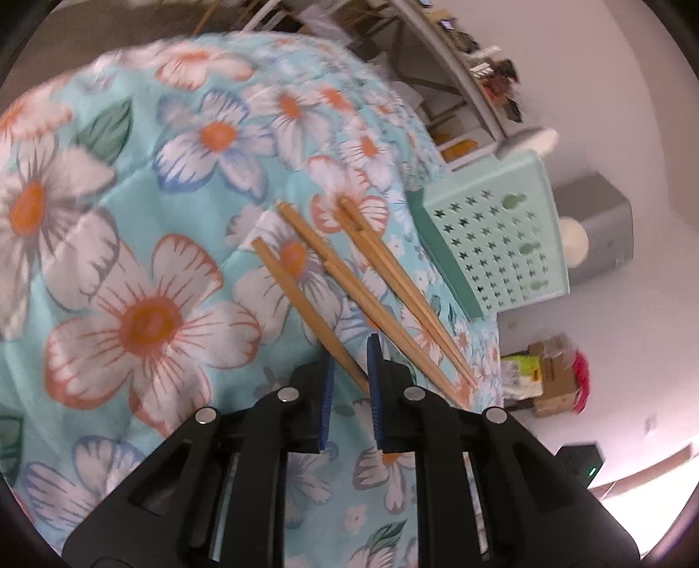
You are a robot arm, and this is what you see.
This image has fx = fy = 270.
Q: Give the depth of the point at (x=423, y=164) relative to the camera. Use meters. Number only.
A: 0.321
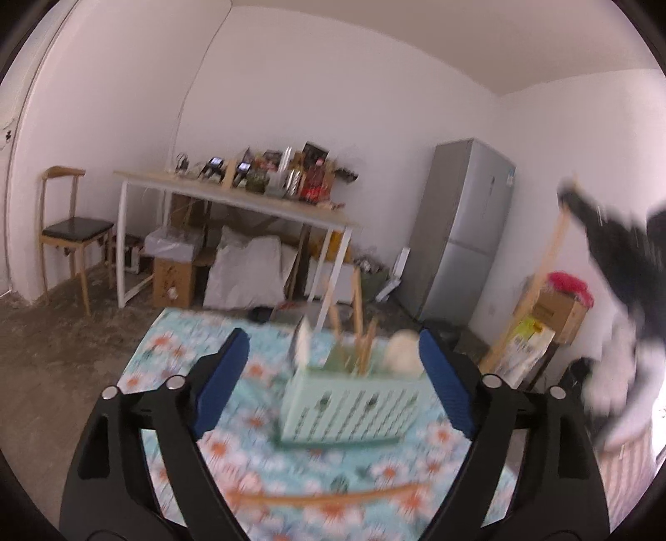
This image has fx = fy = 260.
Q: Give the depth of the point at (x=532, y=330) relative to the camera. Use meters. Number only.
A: 1.186
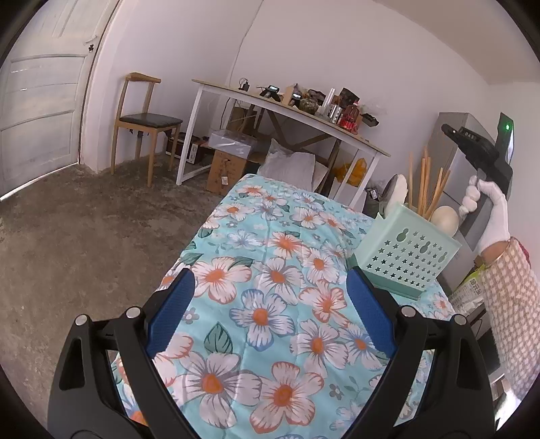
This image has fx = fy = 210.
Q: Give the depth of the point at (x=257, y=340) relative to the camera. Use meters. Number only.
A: 0.161
